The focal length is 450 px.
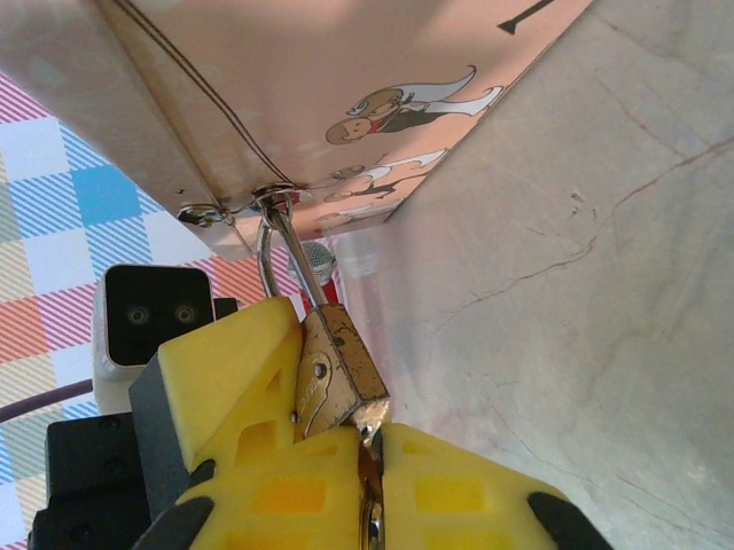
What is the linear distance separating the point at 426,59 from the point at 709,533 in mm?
95

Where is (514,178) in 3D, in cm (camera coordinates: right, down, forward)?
(3.7, -2.4, 11.0)

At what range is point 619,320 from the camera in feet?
0.282

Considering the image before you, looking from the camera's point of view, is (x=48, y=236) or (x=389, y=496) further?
(x=48, y=236)

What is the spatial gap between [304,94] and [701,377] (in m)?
0.081

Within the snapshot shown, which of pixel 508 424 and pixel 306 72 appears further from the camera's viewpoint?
pixel 508 424

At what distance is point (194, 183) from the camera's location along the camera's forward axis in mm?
108

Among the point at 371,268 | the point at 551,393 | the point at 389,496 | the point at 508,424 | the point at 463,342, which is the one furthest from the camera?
the point at 371,268

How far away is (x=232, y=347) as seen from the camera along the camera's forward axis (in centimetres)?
10.4

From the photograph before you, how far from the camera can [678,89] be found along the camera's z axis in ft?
0.209

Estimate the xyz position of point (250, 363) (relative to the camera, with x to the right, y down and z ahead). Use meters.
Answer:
(-0.025, 0.019, 0.100)

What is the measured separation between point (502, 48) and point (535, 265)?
0.051 meters

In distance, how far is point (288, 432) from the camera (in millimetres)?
105

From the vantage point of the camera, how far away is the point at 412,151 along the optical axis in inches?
4.99

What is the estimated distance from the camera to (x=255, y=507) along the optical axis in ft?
0.207

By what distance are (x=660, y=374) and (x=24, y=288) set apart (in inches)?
31.79

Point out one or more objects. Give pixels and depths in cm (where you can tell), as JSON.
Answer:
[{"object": "padlock", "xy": [338, 384], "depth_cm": 9.1}, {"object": "key", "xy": [369, 516]}]

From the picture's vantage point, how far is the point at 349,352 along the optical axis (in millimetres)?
93
